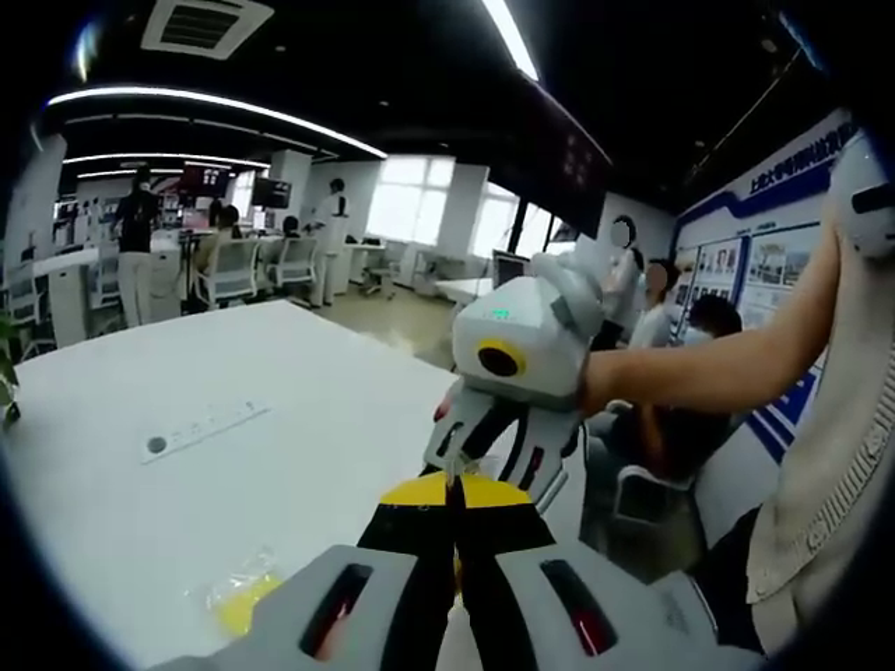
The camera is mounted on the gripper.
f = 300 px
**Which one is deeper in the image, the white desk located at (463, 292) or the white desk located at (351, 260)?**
white desk located at (351, 260)

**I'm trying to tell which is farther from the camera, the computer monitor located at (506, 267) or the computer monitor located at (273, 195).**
computer monitor located at (273, 195)

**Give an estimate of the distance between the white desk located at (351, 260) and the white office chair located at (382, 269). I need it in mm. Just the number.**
529

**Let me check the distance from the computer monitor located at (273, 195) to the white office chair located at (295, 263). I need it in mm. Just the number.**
995

